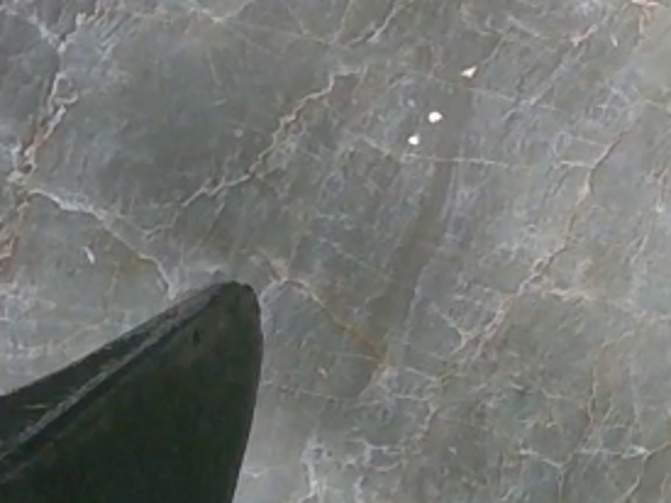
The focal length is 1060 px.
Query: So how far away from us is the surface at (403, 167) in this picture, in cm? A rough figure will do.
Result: About 26 cm
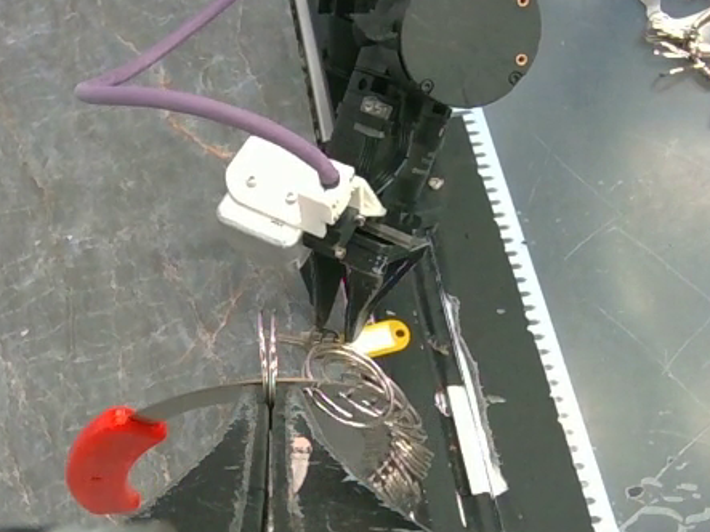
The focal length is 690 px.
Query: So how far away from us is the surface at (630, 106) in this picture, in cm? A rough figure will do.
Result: About 58 cm
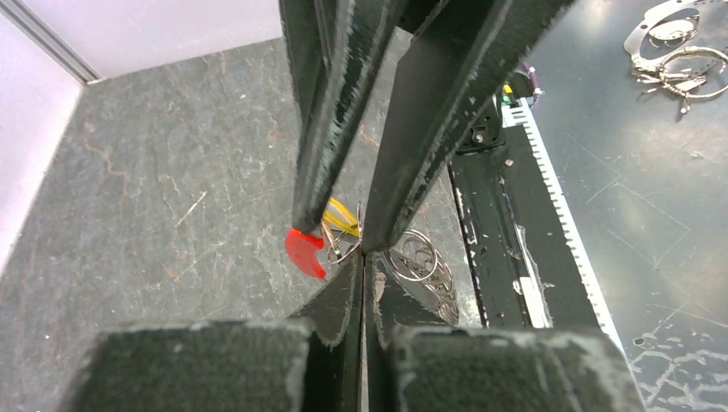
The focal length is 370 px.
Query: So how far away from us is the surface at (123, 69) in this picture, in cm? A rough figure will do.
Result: About 82 cm
